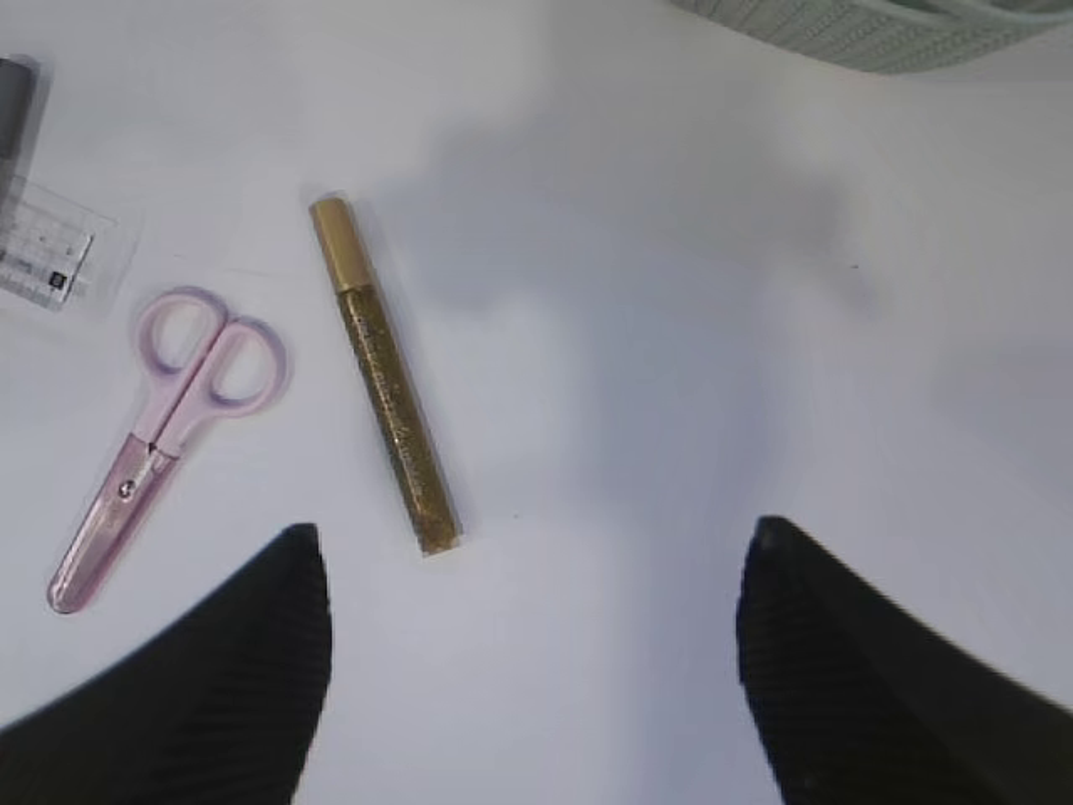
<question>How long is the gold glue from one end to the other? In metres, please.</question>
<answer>Around 0.130 metres long.</answer>
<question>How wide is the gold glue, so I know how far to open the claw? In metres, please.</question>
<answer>Approximately 0.015 metres.</answer>
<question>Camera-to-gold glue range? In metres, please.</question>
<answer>0.285 metres, roughly.</answer>
